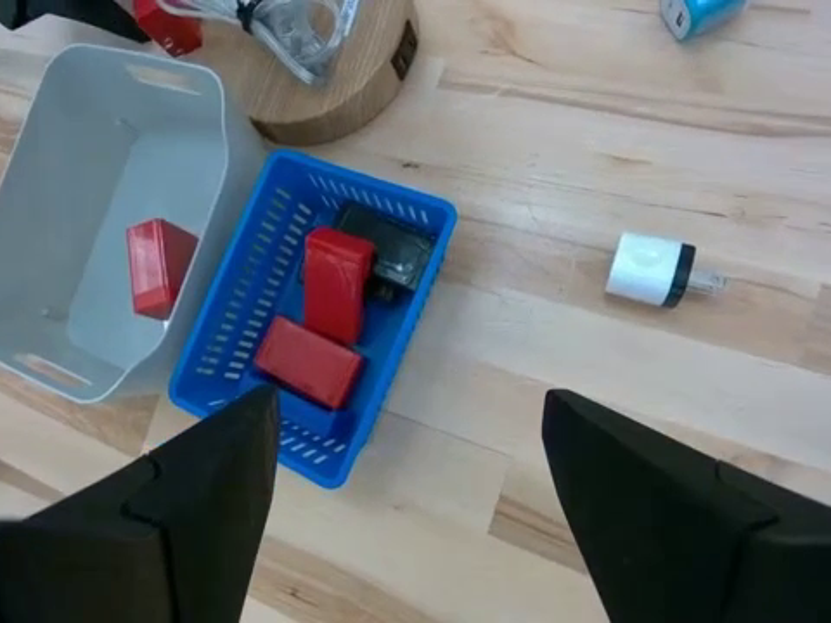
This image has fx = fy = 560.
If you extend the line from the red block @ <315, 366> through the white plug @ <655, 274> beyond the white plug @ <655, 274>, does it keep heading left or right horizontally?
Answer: Right.
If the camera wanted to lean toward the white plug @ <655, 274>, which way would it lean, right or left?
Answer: Right.
